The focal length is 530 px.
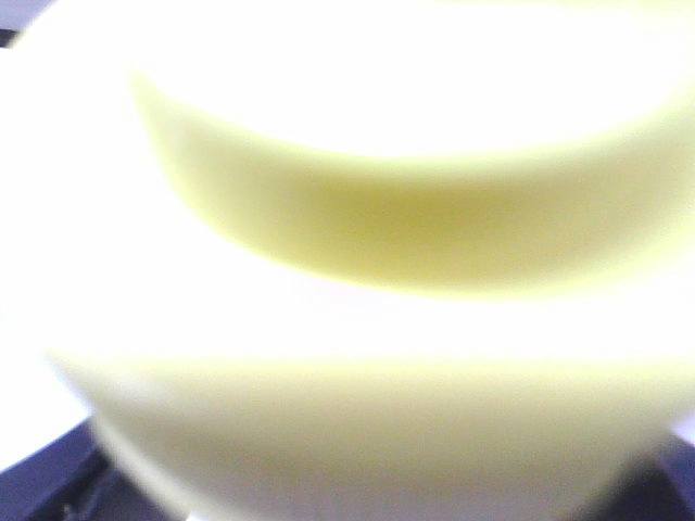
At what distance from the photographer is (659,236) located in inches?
10.17

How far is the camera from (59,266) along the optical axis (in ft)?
0.758

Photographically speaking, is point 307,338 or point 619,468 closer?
point 619,468

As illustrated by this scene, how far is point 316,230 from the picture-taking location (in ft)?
0.823

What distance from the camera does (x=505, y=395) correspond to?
18.9cm

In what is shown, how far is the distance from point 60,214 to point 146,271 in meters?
0.056

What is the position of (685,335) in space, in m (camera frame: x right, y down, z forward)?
(0.129, 0.033, 0.204)

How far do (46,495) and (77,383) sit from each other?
0.158 metres

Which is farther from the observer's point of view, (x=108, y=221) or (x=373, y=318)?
(x=108, y=221)

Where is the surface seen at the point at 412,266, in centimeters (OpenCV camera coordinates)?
(3.1, 0.8, 24.1)

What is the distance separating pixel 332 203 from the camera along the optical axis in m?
0.258

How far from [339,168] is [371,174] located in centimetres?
1.6

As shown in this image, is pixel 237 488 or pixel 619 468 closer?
pixel 619 468

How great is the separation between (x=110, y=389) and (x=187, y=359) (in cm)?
3.0

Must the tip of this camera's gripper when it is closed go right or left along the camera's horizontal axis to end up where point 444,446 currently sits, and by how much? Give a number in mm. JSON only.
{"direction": "right", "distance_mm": 31}

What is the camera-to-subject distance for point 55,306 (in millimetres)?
220

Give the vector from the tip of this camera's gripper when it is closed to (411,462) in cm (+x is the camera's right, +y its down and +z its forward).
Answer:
(2.0, 4.2, 6.9)

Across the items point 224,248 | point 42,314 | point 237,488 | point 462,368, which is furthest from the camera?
point 224,248

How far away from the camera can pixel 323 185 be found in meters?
0.262

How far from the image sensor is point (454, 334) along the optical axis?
0.675 ft

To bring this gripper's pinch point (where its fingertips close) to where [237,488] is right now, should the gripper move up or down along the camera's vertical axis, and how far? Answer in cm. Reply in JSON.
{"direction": "down", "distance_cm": 4.6}

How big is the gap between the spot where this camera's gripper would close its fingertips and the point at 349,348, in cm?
8.4

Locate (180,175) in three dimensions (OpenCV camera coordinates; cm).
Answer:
(-8.4, -3.7, 27.7)

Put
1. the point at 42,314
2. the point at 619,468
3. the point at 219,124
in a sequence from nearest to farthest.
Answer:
the point at 619,468 → the point at 42,314 → the point at 219,124

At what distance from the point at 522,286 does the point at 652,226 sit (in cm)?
8.2

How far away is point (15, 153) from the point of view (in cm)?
27.1

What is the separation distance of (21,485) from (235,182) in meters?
0.207
